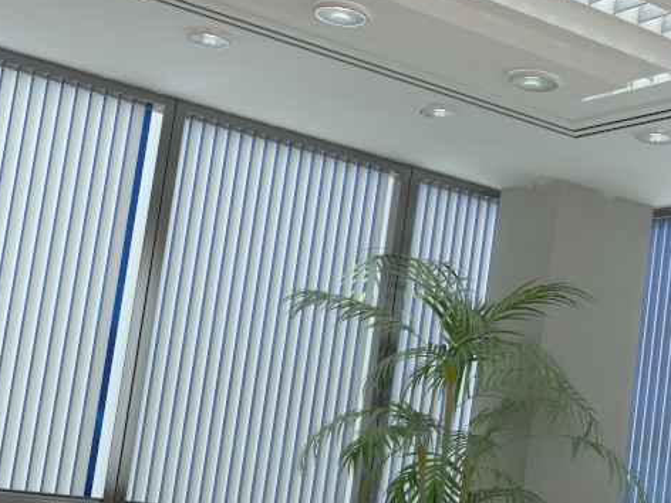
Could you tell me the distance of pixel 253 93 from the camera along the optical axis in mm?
6817

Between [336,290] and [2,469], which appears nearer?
[2,469]

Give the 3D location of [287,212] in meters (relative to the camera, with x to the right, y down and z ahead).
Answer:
(-0.28, -0.23, 7.60)

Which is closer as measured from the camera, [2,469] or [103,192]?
[2,469]

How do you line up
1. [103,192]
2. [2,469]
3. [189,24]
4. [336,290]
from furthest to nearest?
[336,290] → [103,192] → [2,469] → [189,24]

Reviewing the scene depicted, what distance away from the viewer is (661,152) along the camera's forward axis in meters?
6.79

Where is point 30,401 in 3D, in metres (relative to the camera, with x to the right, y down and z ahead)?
(-1.62, 0.80, 6.72)

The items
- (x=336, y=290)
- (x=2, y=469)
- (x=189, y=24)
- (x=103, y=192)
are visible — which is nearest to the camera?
(x=189, y=24)

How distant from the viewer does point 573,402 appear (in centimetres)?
719

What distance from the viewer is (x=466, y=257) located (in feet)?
27.1

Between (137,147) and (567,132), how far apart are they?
240 centimetres

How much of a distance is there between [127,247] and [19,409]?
1081mm

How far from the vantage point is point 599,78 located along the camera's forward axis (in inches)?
203

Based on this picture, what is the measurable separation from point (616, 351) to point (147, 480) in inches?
119

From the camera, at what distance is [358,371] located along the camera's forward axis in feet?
25.5

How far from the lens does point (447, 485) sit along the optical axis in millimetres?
7299

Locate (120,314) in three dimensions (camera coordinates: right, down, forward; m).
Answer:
(-1.20, 0.36, 7.06)

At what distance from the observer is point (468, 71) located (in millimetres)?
5308

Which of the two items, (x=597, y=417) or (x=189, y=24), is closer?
(x=189, y=24)

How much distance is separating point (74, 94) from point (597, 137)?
2.85 metres

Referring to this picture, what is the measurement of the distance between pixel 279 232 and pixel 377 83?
62.6 inches

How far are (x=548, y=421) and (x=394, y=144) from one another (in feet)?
6.29

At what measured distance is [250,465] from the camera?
24.1ft
